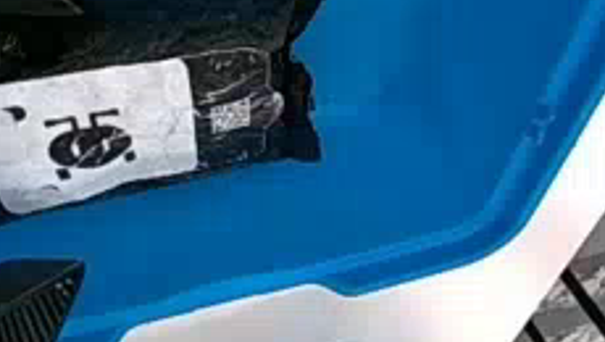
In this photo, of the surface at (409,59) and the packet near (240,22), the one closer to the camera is the packet near (240,22).
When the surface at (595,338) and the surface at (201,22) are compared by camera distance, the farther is the surface at (595,338).
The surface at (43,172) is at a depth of 18 cm.
